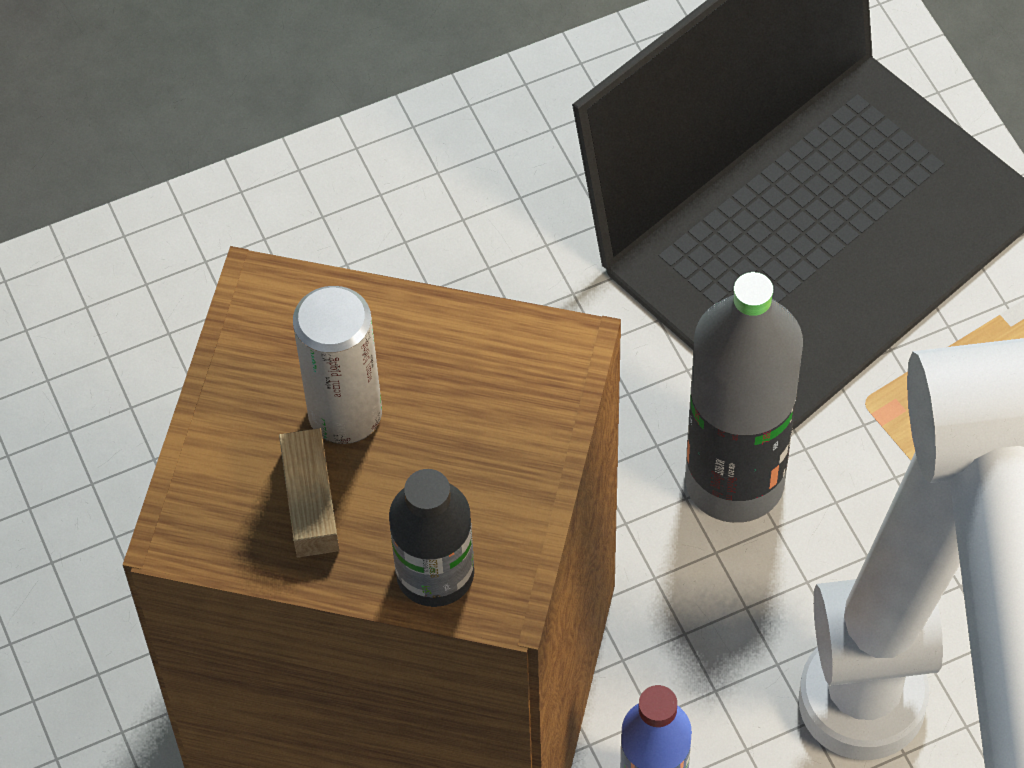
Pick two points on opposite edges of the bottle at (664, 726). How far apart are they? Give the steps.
Actual span ≈ 5.3 cm
Opposite edges: (622, 726), (690, 726)
Span in the image = 690 - 622 = 68 px
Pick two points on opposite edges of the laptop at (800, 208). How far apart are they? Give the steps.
Actual span ≈ 35.4 cm
Opposite edges: (656, 40), (906, 332)
Span in the image = √((906 - 656)² + (332 - 40)²) = 384 px
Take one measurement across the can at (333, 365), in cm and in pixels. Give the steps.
Actual span ≈ 5.1 cm
Opposite edges: (301, 370), (375, 359)
Span in the image = √((375 - 301)² + (370 - 359)²) = 75 px
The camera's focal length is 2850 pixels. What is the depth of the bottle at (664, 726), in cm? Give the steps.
Distance from the camera = focal length · actual span / span in the image = 2850 · 5.3 / 68 = 222.1 cm
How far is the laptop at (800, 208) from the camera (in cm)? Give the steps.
Distance from the camera = focal length · actual span / span in the image = 2850 · 35.4 / 384 = 262.7 cm
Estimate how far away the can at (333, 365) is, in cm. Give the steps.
Distance from the camera = focal length · actual span / span in the image = 2850 · 5.1 / 75 = 193.8 cm
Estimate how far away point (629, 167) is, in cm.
254.2
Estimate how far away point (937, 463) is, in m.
1.71
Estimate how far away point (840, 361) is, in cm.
255.2
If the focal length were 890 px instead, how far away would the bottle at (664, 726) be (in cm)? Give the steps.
Distance from the camera = focal length · actual span / span in the image = 890 · 5.3 / 68 = 69.4 cm
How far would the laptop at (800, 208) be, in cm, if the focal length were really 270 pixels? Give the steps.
Distance from the camera = focal length · actual span / span in the image = 270 · 35.4 / 384 = 24.9 cm
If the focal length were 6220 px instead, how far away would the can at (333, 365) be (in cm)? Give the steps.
Distance from the camera = focal length · actual span / span in the image = 6220 · 5.1 / 75 = 423.0 cm
